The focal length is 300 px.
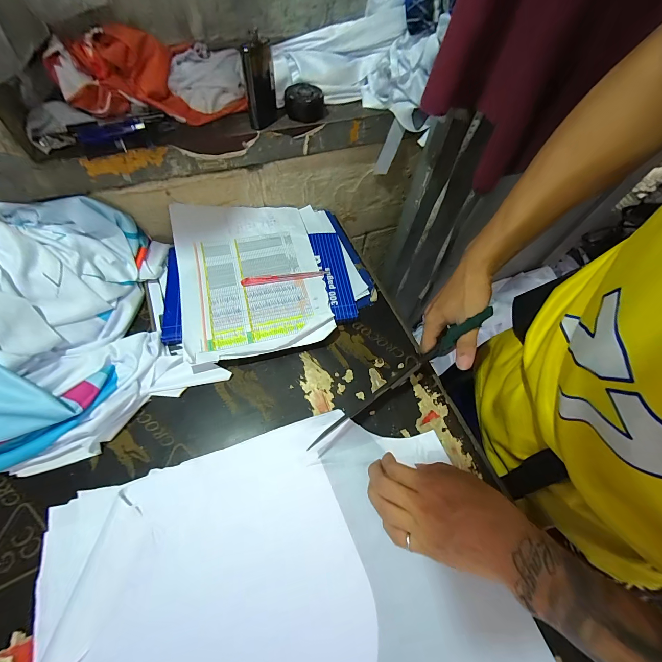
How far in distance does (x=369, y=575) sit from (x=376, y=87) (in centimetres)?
65.7

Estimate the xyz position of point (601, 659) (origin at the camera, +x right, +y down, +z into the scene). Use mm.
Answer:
(192, 233, 212)

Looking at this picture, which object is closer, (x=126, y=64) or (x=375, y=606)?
(x=375, y=606)

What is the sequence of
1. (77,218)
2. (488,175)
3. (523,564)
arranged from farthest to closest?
(488,175), (77,218), (523,564)

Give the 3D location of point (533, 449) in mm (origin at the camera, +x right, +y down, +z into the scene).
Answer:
(235, 138, 347)

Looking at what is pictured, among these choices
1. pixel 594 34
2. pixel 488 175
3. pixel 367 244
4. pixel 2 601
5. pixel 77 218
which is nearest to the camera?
pixel 2 601

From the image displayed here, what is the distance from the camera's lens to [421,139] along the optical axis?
52.2 cm

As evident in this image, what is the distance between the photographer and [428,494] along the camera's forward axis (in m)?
0.298

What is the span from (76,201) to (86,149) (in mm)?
67

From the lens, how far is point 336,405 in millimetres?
415

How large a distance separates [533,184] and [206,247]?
0.456m

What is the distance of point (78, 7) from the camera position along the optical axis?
0.322 meters

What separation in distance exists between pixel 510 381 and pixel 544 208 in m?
0.216

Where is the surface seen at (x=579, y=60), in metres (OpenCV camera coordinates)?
(0.290, -0.316, 0.349)

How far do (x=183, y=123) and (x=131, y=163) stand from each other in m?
0.092

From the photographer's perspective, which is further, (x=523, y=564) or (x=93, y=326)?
(x=93, y=326)

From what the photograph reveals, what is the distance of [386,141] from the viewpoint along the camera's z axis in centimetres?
52.2

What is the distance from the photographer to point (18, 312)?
35.9 cm

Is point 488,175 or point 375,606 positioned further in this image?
point 488,175

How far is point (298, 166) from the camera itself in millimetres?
506

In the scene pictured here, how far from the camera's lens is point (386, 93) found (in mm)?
471

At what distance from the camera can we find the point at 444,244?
0.714m

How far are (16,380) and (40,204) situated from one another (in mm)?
231
